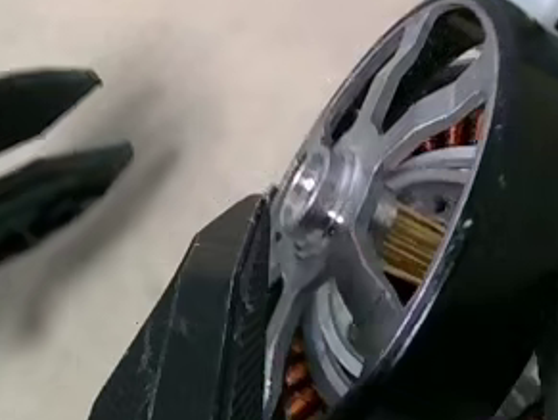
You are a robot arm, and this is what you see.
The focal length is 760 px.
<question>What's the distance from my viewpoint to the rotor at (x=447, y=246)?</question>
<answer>76 mm</answer>
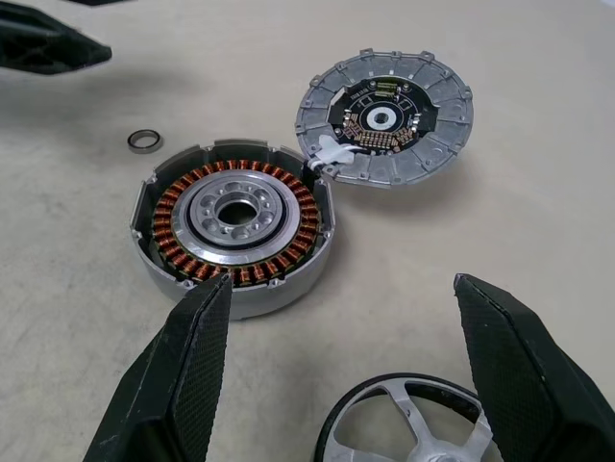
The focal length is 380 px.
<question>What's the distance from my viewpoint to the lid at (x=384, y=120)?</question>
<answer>198 mm</answer>
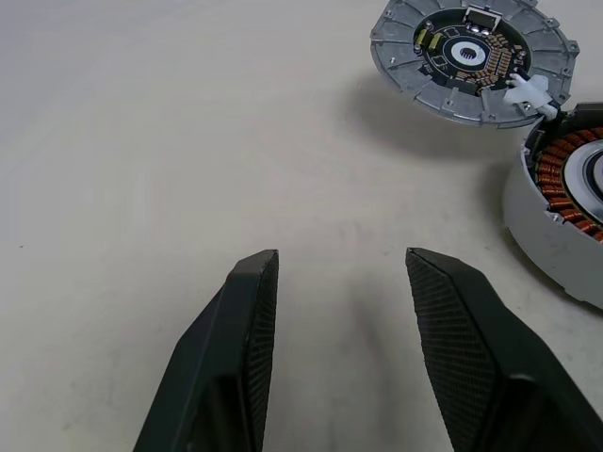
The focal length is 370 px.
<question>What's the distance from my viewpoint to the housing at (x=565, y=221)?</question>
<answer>111 mm</answer>
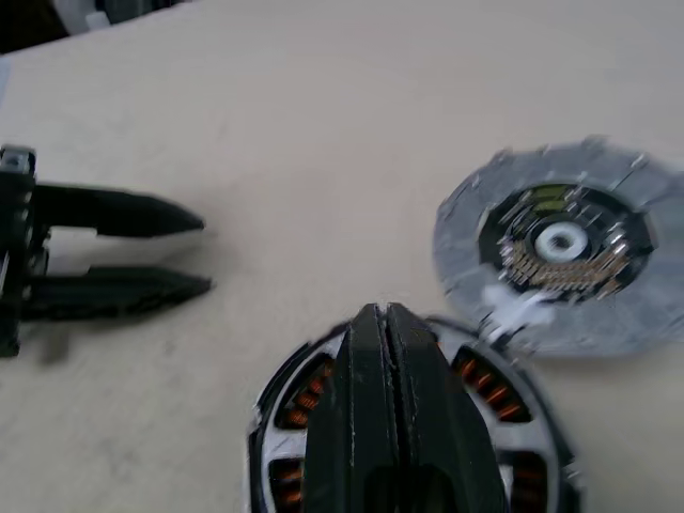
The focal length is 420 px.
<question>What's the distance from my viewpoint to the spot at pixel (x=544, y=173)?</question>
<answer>165 mm</answer>
